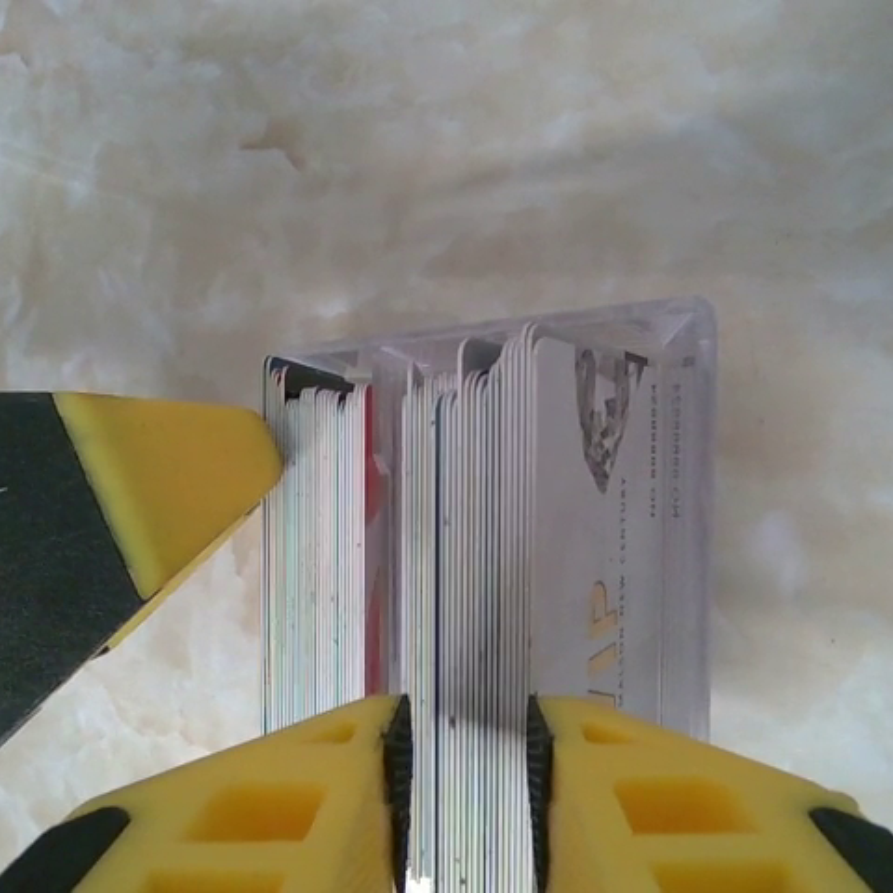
fingertip plane to the cards @ x=466, y=560: 0.03 m.
